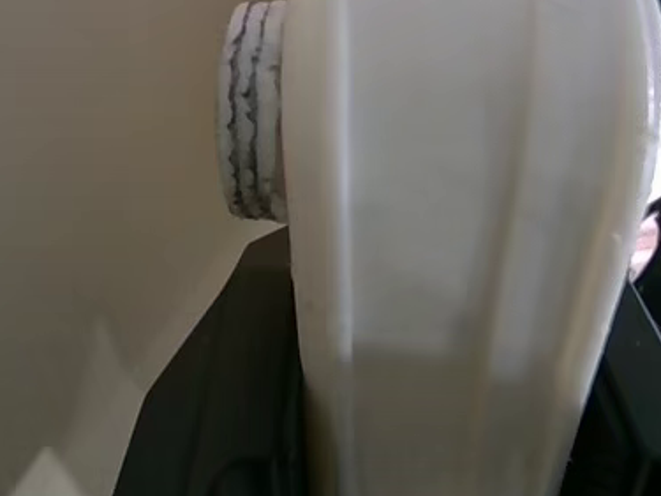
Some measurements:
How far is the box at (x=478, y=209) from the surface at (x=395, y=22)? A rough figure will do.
approx. 16 mm
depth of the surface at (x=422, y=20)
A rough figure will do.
approx. 54 mm
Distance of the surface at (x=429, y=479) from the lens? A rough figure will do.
approx. 65 mm
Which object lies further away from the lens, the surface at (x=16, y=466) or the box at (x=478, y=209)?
the surface at (x=16, y=466)
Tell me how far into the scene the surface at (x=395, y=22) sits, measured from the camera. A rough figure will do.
approx. 54 mm
